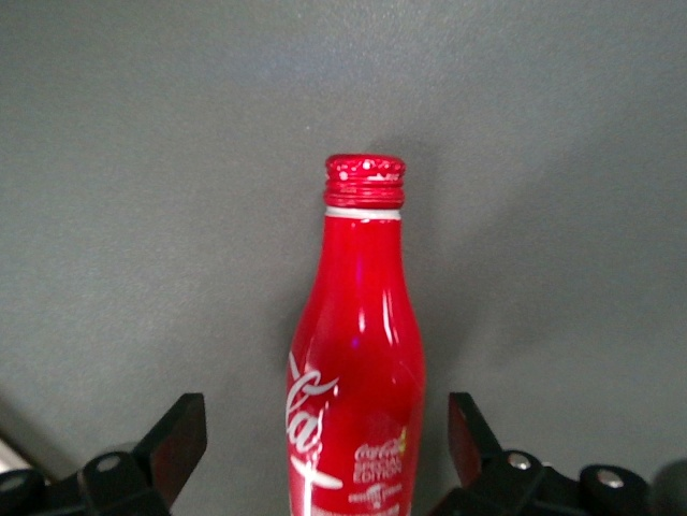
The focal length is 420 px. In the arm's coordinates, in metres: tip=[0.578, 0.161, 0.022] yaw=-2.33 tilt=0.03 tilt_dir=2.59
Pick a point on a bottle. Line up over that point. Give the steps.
Bottle: pixel (356, 357)
Spot straight below the gripper: (322, 400)
Offset right in the picture: about 0.013 m
Offset up in the picture: about 0.028 m
Picture right, in the arm's axes = (cos(yaw), sin(yaw)) = (cos(-2.33), sin(-2.33)) = (-0.688, -0.725)
Picture up, in the arm's axes = (-sin(yaw), cos(yaw)) = (0.725, -0.688)
Move = offset right * picture right + offset up * picture up = 0.013 * (-0.688, -0.725) + 0.028 * (0.725, -0.688) = (0.011, -0.029) m
Target = tip + move = (0.578, 0.161) + (0.011, -0.029) = (0.589, 0.132) m
Length of the move = sqrt(0.011^2 + (-0.029)^2) = 0.031 m
Already lined up (within 0.02 m)? 0.031 >= 0.02, so no
